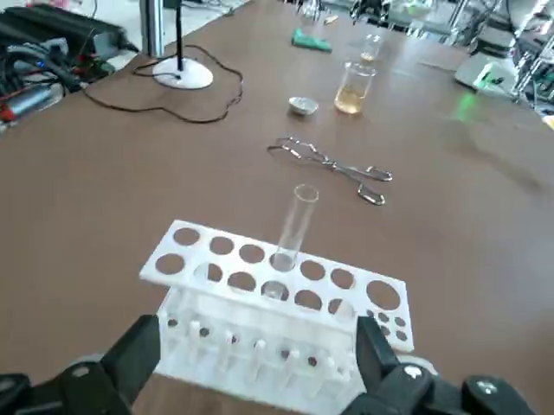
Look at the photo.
the white tube rack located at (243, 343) in-plane end effector correction: Left 3cm, down 9cm.
approach-axis distance from the gripper tips to the white tube rack: 14cm.
